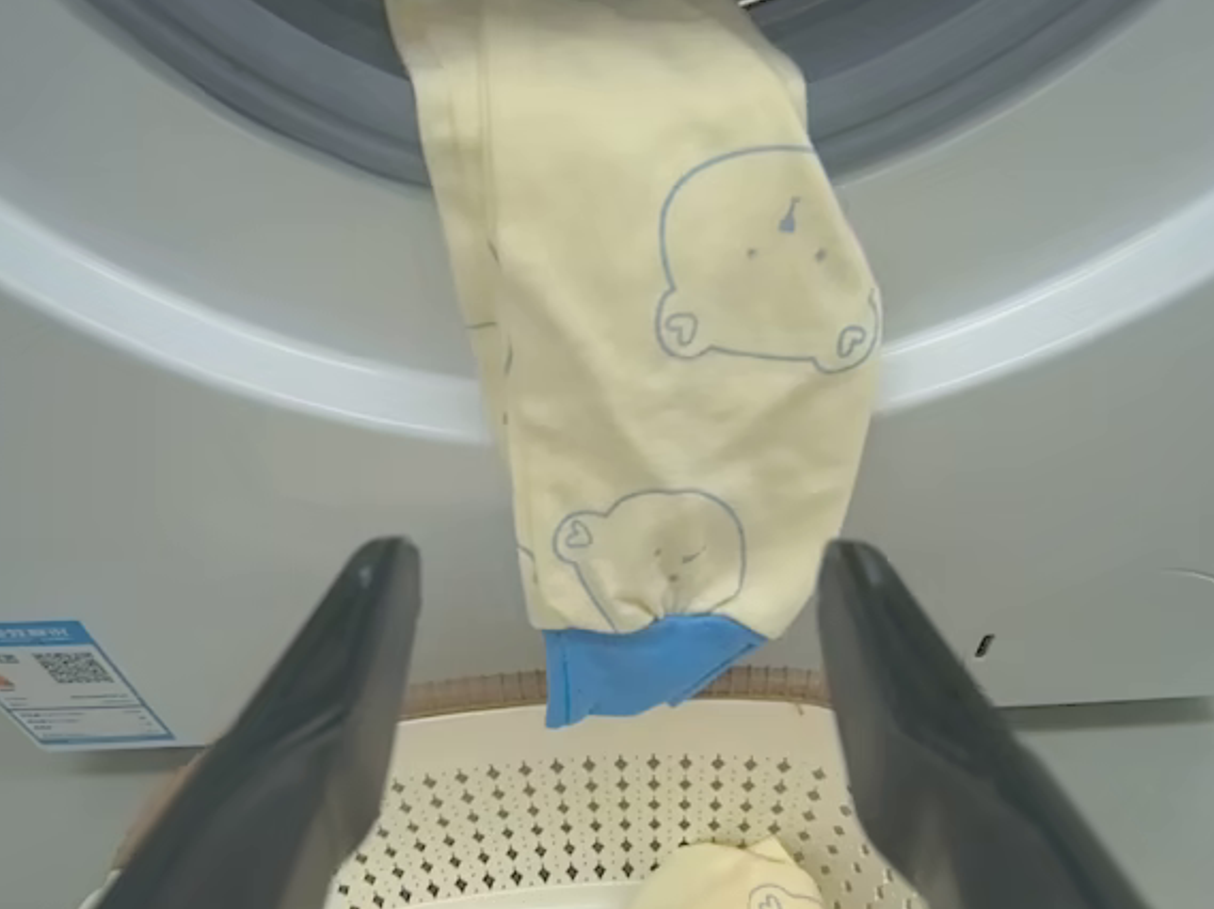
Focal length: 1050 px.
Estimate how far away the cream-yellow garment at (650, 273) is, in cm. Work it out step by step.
True size ~ 10.2 cm
Endpoints: (466, 319), (845, 225)
Size in pixels = sqrt((845 - 466)**2 + (319 - 225)**2) = 390 px
Distance from the camera = focal length * true size / size in pixels = 1050 * 10.2 / 390 = 27.5 cm
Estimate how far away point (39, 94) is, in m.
0.247
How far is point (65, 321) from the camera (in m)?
0.277
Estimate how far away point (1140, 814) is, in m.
0.450
